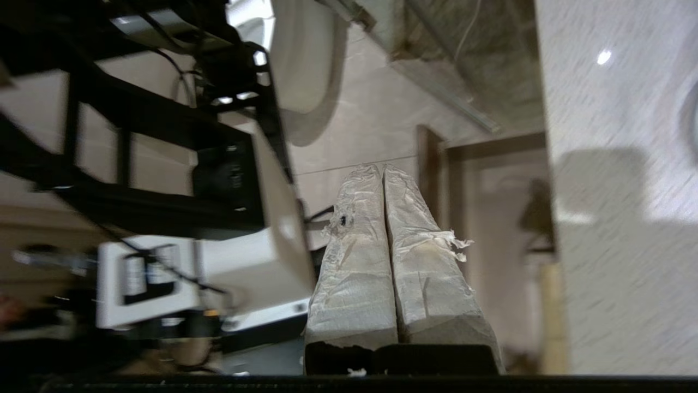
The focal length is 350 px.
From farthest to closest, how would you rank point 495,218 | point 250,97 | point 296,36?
point 296,36 > point 495,218 > point 250,97

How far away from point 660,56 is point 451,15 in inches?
13.65

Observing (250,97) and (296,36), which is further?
(296,36)

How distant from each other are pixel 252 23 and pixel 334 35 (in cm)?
45.9

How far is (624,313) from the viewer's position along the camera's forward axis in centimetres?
27.3

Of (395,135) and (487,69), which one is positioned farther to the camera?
(395,135)

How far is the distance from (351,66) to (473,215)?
1038mm

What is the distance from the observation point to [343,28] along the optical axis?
1.667 m

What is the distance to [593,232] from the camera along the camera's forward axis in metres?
0.295

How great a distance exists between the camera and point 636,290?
271 millimetres

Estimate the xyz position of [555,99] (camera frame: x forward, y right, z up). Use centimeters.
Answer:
(33.4, 19.7, 9.4)

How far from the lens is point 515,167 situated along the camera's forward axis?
876 mm

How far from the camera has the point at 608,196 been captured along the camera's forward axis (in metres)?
0.294

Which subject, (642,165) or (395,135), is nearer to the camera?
(642,165)

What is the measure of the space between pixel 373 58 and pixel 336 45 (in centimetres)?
21.7

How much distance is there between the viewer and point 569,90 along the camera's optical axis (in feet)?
1.077

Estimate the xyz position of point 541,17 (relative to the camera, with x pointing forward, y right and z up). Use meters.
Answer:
(0.348, 0.191, 0.181)

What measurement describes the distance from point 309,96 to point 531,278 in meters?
1.147

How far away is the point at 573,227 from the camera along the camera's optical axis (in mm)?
304

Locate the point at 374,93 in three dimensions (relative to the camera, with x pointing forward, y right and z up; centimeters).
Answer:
(153.0, 10.4, 45.7)

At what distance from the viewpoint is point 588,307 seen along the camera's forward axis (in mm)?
287

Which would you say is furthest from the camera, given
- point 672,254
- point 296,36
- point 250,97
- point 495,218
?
point 296,36

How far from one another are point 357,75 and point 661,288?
1.505 meters
